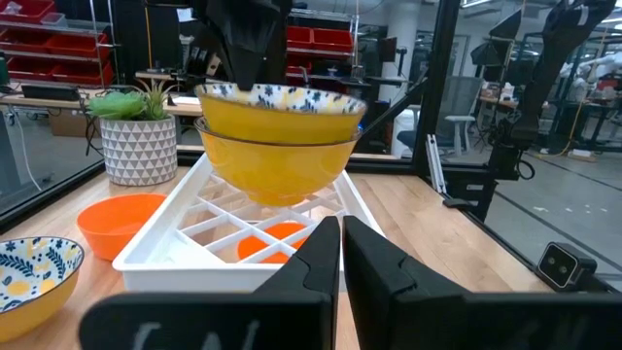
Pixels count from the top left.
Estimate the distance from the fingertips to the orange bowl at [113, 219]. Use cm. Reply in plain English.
The fingertips are 43.2 centimetres from the orange bowl at [113, 219].
